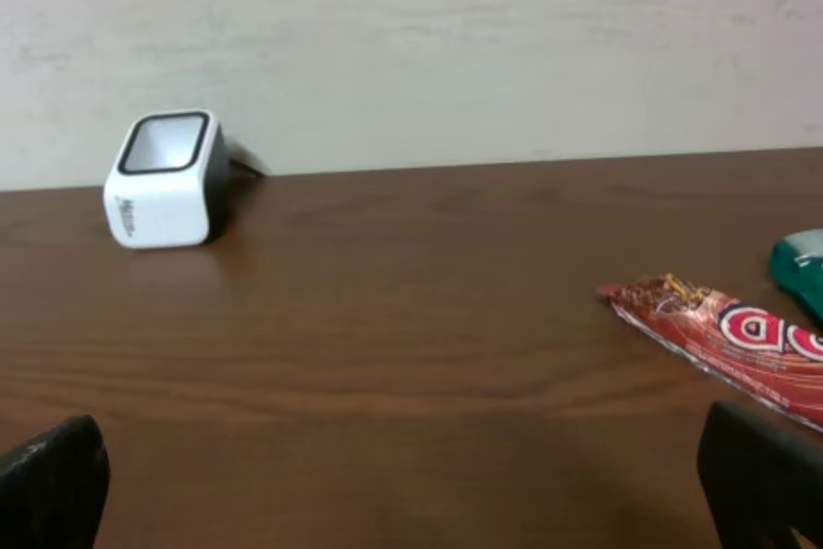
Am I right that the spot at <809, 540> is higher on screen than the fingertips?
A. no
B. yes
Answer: A
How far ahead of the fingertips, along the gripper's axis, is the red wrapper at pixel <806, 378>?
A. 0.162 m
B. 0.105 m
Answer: A
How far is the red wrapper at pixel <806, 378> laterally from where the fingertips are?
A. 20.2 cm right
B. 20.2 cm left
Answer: A
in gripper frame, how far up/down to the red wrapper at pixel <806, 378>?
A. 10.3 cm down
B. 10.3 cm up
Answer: A
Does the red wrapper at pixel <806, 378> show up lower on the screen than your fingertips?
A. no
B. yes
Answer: A
